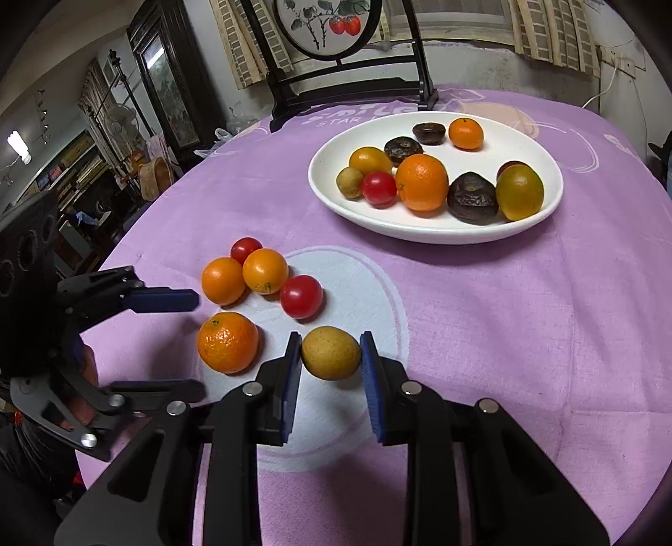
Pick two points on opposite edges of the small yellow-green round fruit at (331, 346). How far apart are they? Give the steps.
True size ≈ 2.5 cm
Edges: (331, 326), (331, 381)
Size in pixels = 381 - 326 = 55 px
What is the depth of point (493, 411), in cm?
6.1
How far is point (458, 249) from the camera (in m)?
0.176
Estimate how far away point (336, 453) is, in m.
0.113
